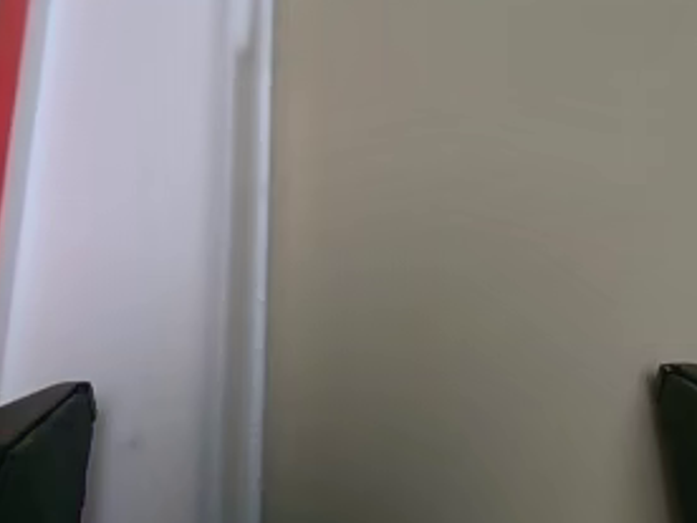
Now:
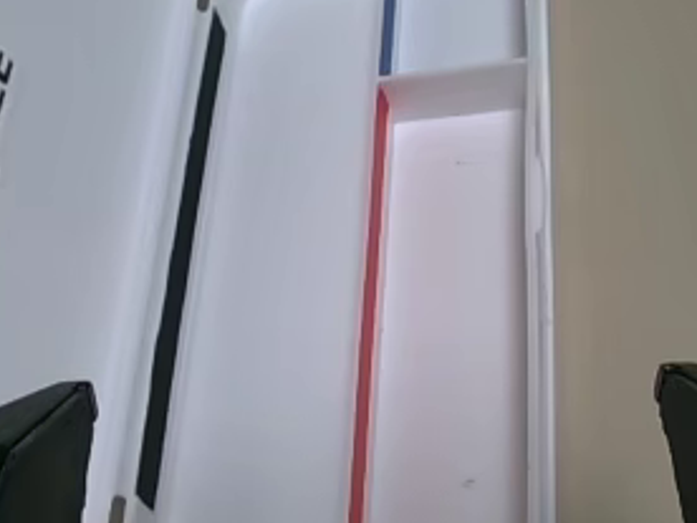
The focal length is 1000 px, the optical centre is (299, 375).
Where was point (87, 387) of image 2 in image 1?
moved
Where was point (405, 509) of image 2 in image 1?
out of view
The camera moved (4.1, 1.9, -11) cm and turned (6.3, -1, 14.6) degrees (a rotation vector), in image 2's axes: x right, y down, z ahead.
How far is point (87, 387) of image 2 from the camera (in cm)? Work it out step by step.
Same point in image 1: it moved, so can't triangulate
Estimated depth ~ 12.3 cm
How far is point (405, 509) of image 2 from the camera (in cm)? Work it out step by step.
Same point in image 1: out of view, so can't triangulate
Estimated depth ~ 20.2 cm
